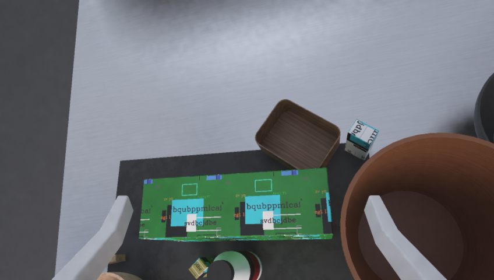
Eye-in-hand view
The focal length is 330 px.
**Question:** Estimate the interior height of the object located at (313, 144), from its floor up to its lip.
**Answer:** 46 millimetres.

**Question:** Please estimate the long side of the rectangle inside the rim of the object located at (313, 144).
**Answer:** 109 millimetres.

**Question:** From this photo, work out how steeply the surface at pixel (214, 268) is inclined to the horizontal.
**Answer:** 0 degrees.

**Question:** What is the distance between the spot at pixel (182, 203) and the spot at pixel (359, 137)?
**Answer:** 248 millimetres.

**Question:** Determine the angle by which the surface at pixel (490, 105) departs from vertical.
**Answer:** 35 degrees.

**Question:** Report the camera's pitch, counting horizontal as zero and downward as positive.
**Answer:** 67 degrees.

